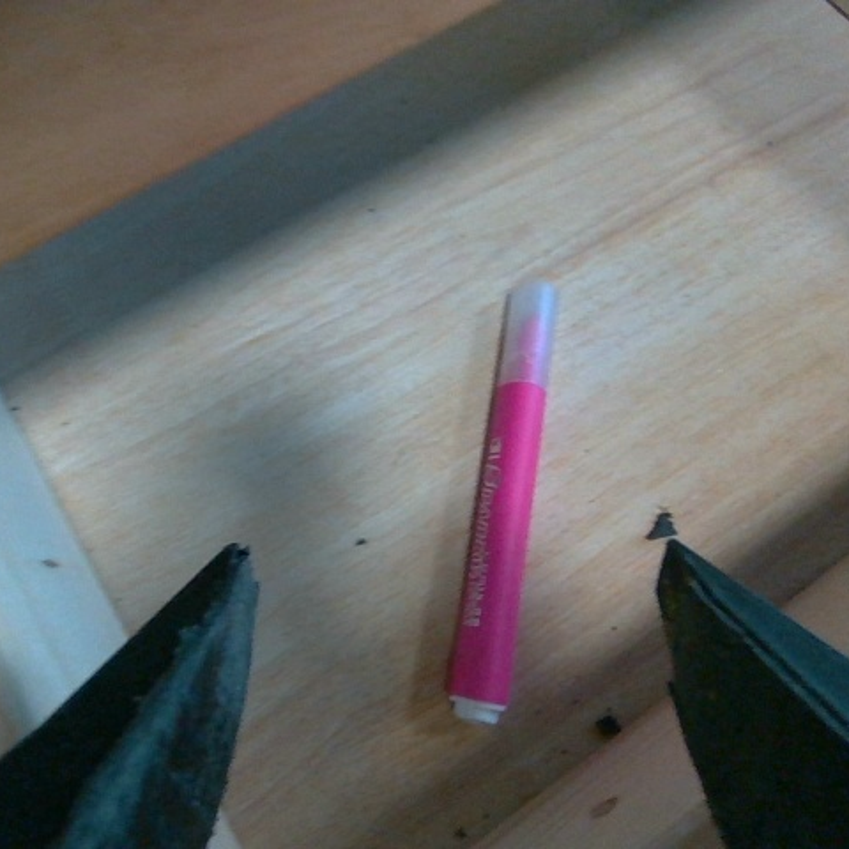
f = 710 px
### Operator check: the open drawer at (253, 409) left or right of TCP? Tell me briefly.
Going by the photo, left.

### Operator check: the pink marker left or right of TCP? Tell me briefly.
Going by the photo, right.

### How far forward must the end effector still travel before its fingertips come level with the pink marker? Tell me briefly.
Approx. 3.4 inches.

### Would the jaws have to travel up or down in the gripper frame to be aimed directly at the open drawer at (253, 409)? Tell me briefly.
It's down in the gripper's frame.

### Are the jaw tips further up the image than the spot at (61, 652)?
Yes.

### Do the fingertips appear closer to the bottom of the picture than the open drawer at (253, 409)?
Yes.

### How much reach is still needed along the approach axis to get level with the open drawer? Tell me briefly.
Roughly 4.7 inches ahead of the tips.

